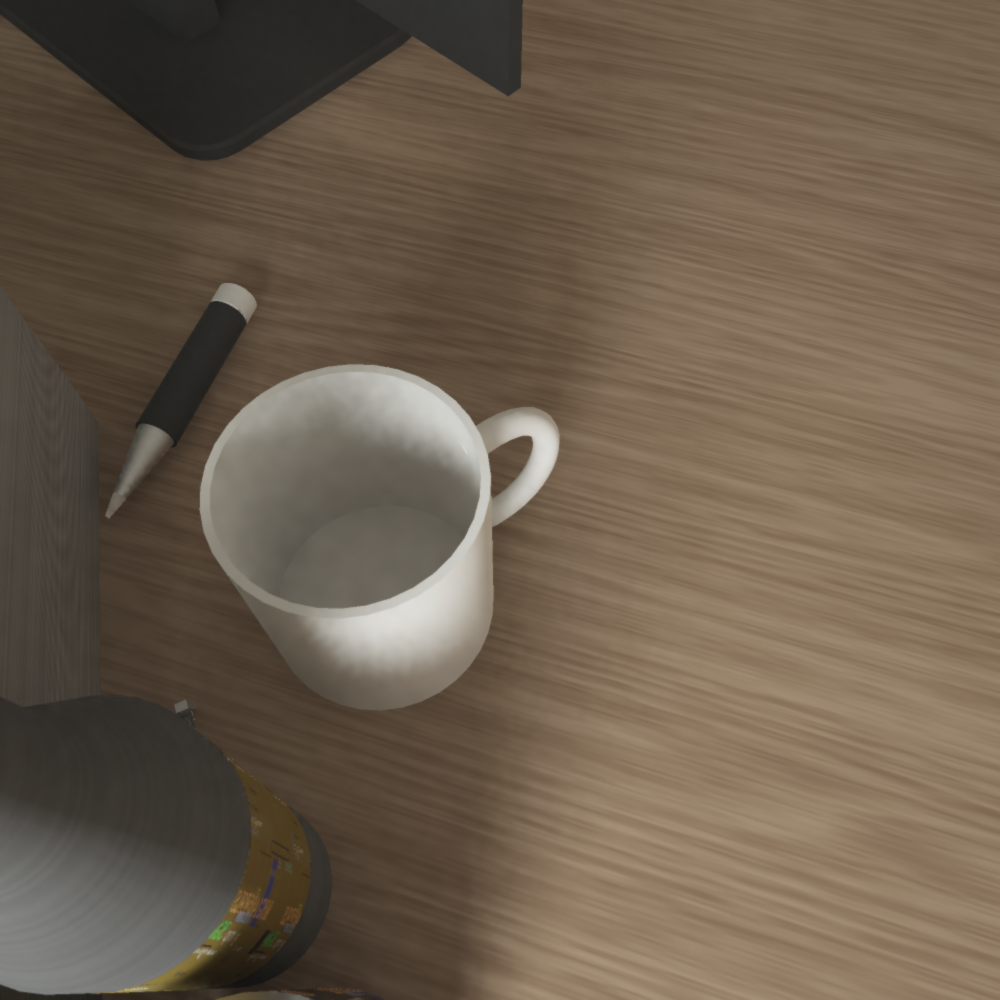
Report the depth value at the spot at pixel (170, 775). 18.1 centimetres
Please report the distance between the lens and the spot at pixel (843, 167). 47.9 centimetres
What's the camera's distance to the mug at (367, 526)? 37.5 centimetres
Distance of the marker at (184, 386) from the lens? 39.2 centimetres
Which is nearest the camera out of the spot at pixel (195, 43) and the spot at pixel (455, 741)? The spot at pixel (455, 741)
